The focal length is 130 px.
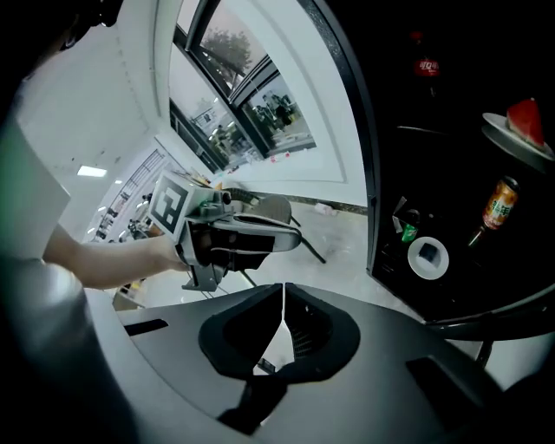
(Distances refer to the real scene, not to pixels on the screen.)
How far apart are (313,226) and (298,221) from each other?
0.150 m

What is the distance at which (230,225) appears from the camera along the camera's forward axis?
0.431 feet

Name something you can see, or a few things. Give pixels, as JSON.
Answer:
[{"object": "cola bottle", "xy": [424, 66]}]

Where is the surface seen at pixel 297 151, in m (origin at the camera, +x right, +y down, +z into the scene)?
(0.111, -0.616, 1.054)

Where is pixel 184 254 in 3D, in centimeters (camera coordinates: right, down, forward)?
(-11.2, 3.6, 12.4)

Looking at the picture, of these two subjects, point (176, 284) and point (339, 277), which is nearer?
point (339, 277)

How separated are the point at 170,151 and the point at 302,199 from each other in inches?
161.92

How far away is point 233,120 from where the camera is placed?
108.4cm

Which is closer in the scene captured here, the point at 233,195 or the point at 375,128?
the point at 375,128

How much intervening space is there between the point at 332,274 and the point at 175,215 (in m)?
0.755

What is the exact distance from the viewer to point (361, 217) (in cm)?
80.4

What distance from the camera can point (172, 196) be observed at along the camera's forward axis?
0.114 m

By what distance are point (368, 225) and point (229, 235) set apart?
32.6cm

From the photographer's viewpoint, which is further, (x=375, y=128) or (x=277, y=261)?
(x=277, y=261)

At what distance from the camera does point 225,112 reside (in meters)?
1.147

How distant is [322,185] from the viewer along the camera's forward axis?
842 millimetres

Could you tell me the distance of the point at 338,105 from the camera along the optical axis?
1.268ft

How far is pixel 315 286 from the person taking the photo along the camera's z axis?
697 mm
